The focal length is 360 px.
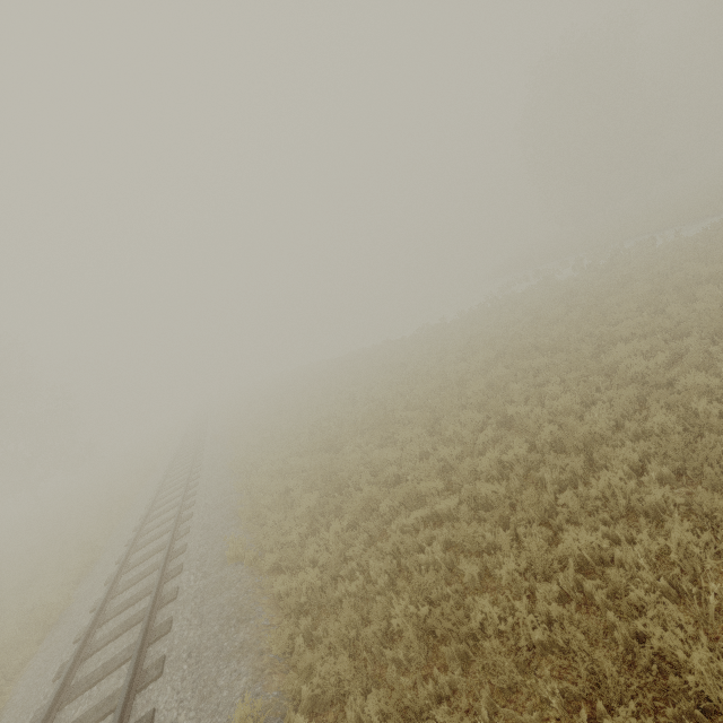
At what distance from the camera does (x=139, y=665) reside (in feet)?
20.9

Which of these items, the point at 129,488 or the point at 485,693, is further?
the point at 129,488

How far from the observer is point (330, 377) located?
90.1 ft

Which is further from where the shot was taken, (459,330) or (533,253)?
(533,253)

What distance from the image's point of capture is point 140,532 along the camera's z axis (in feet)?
43.1

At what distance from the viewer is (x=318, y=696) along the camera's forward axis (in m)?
5.01

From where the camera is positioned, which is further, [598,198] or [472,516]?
[598,198]

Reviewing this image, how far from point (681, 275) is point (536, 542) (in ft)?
45.1

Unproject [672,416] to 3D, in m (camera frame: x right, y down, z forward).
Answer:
(5.63, 0.99, 6.54)

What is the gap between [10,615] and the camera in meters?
12.6

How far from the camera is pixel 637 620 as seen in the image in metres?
4.13

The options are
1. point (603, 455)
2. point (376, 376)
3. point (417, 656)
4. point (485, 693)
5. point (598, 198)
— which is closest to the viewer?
point (485, 693)

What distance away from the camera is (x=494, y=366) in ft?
45.5

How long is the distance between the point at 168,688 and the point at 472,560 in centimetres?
524

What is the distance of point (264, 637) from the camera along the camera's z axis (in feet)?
20.3

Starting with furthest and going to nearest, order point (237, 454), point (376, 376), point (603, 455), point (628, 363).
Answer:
point (376, 376), point (237, 454), point (628, 363), point (603, 455)

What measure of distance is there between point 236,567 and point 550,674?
6787 mm
